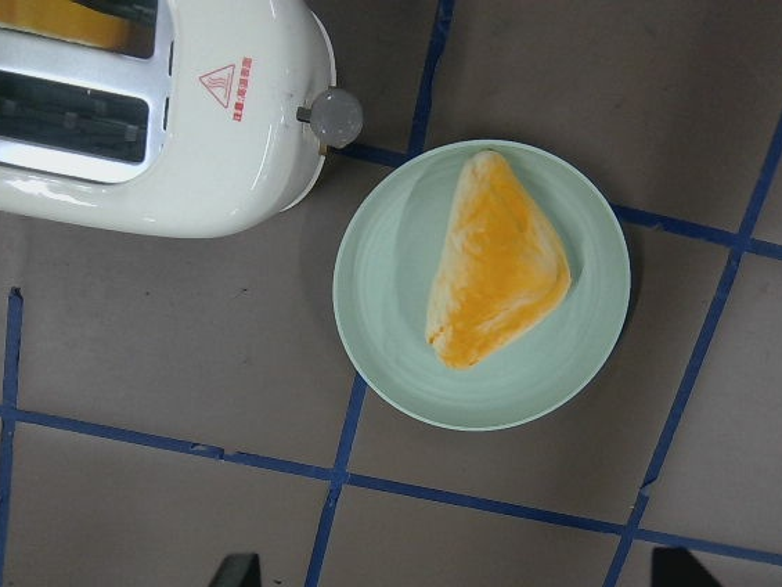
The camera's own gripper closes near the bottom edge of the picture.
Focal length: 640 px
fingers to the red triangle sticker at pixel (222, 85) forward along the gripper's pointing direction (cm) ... 11.7
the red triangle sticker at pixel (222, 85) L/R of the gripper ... left
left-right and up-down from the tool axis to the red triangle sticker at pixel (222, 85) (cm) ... 8.7 left, 15.0 up
